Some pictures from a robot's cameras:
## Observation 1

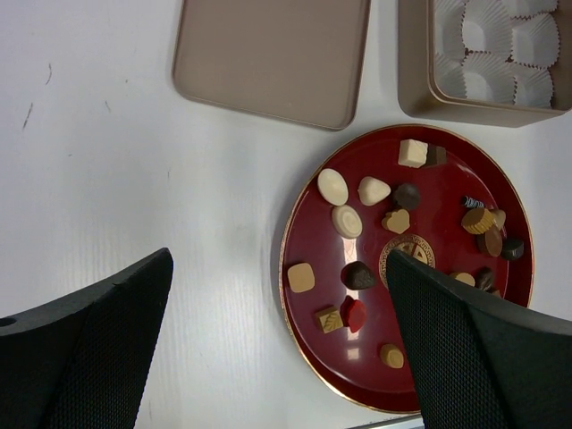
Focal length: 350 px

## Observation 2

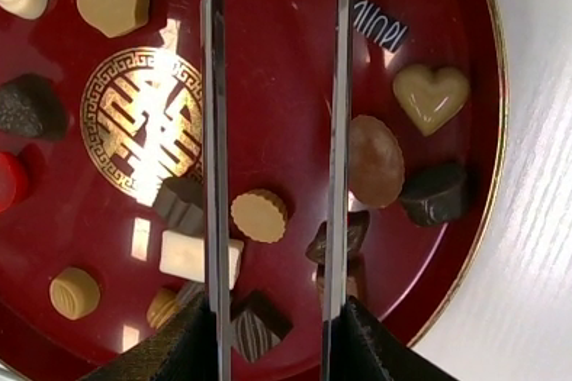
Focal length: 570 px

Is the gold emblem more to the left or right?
left
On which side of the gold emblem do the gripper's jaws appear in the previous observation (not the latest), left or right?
left
